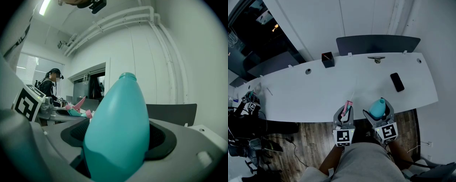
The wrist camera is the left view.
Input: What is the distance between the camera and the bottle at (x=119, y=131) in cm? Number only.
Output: 5.4
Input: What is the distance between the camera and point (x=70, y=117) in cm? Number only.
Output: 11.6
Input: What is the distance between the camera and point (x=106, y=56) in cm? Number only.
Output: 107.2
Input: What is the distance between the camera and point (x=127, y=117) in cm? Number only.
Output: 6.1
